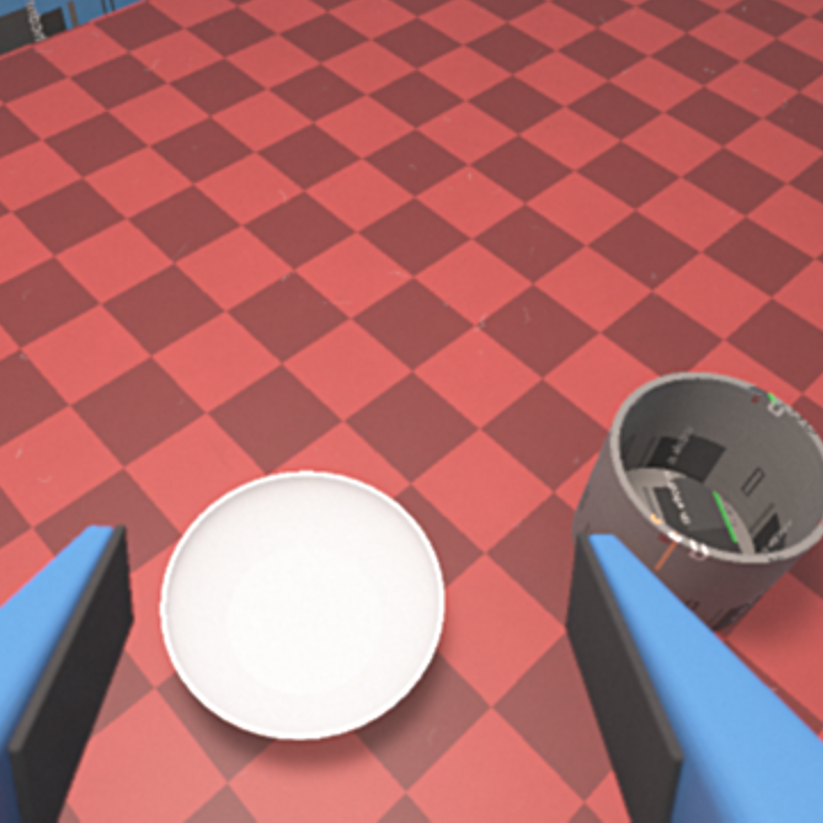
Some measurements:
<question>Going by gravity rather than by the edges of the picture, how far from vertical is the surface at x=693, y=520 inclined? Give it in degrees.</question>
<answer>90 deg</answer>
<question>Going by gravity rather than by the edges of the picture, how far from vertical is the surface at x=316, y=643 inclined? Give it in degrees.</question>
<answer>90 deg</answer>
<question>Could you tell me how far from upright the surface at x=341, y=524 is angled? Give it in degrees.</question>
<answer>53 deg</answer>
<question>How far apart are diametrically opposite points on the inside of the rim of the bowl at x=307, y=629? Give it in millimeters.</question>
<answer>107 millimetres</answer>
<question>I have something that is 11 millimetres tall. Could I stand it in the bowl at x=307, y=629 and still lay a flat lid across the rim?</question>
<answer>yes</answer>
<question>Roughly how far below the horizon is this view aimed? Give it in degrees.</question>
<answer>54 deg</answer>
